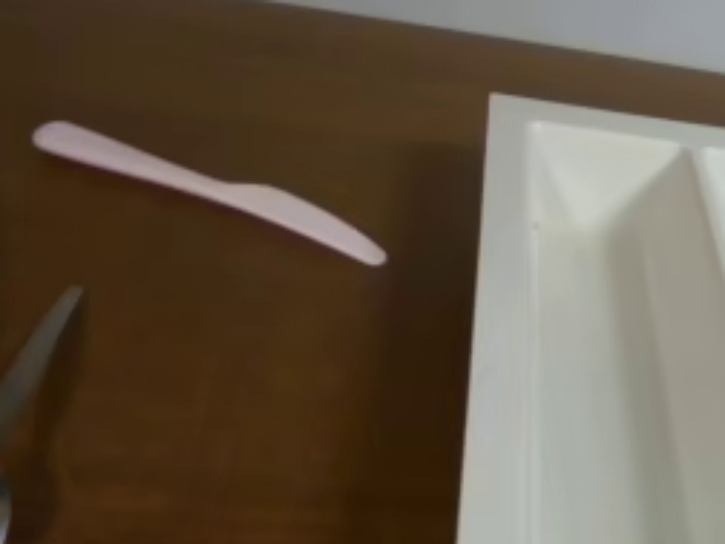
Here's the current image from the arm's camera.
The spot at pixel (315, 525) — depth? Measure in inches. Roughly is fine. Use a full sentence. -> From where the picture was taken, the spot at pixel (315, 525) is about 12 in away.
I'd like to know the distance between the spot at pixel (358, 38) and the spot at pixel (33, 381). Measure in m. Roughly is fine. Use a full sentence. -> The direct distance between the spot at pixel (358, 38) and the spot at pixel (33, 381) works out to 0.31 m.
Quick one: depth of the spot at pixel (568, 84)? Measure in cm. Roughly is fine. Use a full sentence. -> The spot at pixel (568, 84) lies at roughly 55 cm from the camera.
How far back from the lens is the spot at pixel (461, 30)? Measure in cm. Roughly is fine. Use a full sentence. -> From the viewpoint of this photo, the spot at pixel (461, 30) is 60 cm away.
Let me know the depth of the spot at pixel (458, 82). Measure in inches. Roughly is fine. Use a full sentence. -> The spot at pixel (458, 82) has a depth from the camera of 21 in.
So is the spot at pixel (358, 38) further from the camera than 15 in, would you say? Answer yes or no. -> Yes
